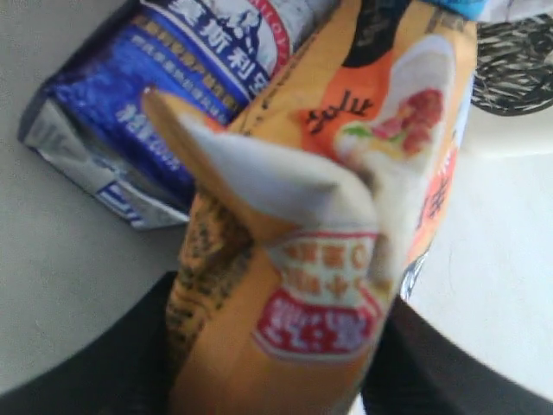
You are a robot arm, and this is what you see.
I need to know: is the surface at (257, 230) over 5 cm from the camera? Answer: Yep.
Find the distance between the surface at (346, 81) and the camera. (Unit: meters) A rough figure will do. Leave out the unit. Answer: 0.10
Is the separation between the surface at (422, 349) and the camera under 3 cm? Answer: Nope.
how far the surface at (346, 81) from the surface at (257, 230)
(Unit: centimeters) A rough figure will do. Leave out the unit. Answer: 5
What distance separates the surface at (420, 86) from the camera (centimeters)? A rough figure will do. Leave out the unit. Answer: 9
